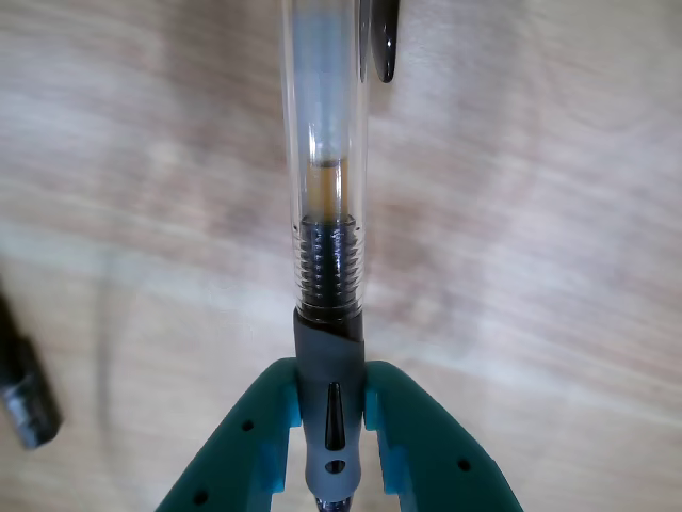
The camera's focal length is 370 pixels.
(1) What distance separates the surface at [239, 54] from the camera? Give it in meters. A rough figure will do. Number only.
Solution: 0.14
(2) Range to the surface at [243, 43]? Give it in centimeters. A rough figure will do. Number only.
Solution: 14
